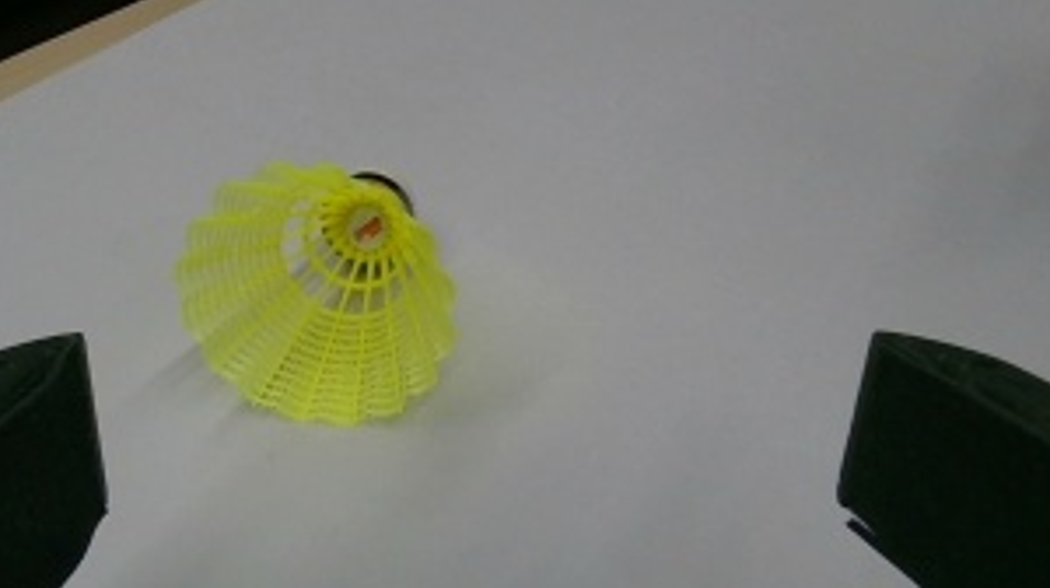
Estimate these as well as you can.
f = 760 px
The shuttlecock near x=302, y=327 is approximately 6.4 centimeters in width.
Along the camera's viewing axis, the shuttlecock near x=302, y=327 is 20.2 centimeters out.
